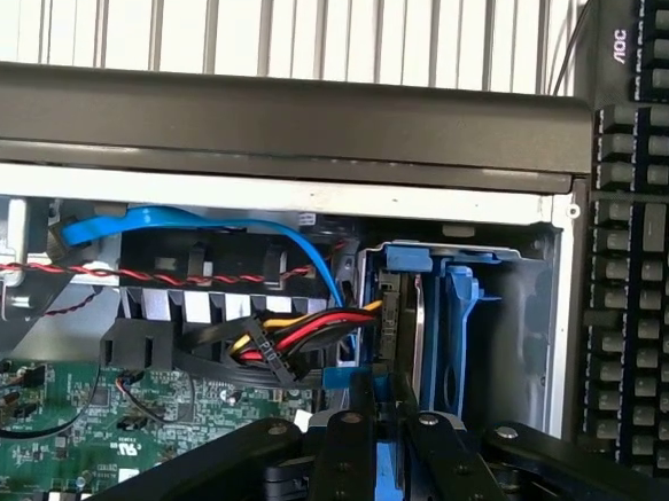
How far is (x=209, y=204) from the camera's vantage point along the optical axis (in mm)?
156

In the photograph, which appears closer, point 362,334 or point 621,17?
point 362,334

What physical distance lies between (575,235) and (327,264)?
0.346ft

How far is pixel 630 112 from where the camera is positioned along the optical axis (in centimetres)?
29.0

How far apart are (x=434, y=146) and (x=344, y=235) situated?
0.055m

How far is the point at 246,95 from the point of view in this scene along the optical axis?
0.512 ft

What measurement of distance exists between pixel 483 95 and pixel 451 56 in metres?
0.200

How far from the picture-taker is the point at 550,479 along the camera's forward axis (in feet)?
0.293

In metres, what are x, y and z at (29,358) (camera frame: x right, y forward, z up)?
(-0.214, 0.316, -0.076)

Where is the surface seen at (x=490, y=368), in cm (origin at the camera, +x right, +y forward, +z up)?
(7.5, 21.4, -5.7)

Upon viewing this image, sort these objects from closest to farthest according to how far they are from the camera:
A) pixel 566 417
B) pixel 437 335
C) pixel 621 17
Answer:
pixel 566 417 → pixel 437 335 → pixel 621 17

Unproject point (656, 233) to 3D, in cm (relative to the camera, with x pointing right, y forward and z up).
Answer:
(21.2, 28.9, 1.1)

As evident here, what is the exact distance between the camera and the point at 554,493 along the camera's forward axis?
8.9 centimetres

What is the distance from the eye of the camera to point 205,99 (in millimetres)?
156

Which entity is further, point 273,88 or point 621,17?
point 621,17

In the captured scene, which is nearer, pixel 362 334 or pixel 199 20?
pixel 362 334

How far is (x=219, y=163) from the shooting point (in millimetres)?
156

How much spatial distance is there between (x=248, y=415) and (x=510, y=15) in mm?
346

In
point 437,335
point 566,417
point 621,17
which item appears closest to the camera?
point 566,417

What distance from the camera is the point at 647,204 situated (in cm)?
29.0

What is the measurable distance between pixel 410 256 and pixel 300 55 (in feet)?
0.748

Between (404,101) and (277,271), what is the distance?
0.326 feet

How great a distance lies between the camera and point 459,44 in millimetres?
334
